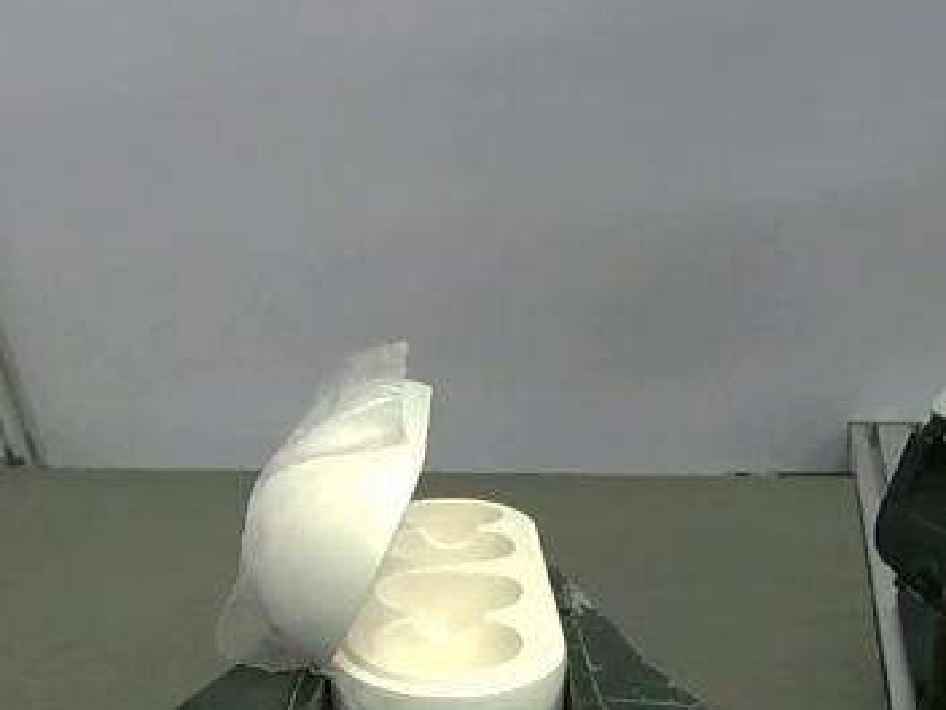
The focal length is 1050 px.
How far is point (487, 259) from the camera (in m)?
0.78
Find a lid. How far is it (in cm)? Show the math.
Position in the image: (326, 512)
Edges: (264, 473), (393, 534)
Span in the image = √((393 - 264)² + (534 - 473)²) = 143 px
Actual span ≈ 1.5 cm
Depth = focal length × actual span / span in the image = 1050 × 1.5 / 143 = 11.0 cm
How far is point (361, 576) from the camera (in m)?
0.10
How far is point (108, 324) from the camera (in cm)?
89.5
